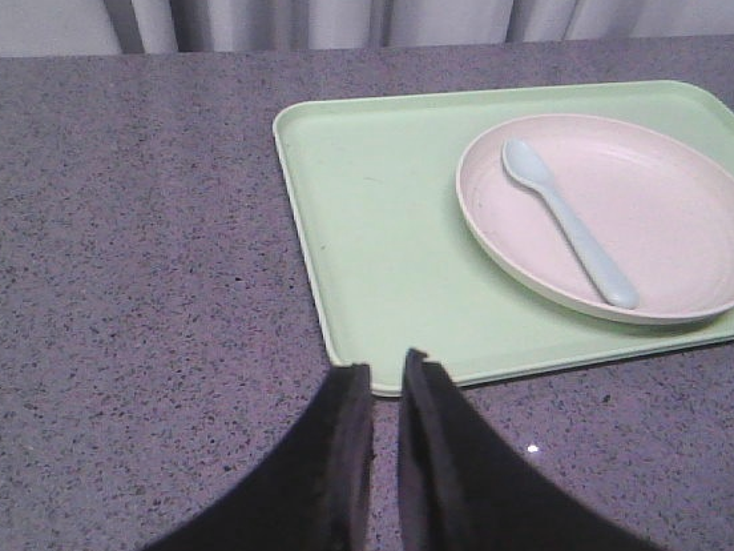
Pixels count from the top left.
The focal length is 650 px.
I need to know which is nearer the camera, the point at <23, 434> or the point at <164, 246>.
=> the point at <23, 434>
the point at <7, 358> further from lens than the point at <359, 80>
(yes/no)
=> no
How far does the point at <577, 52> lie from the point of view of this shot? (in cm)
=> ~61.7 centimetres
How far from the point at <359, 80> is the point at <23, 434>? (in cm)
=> ~37.5 centimetres
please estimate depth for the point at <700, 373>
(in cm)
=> ~35.9 centimetres
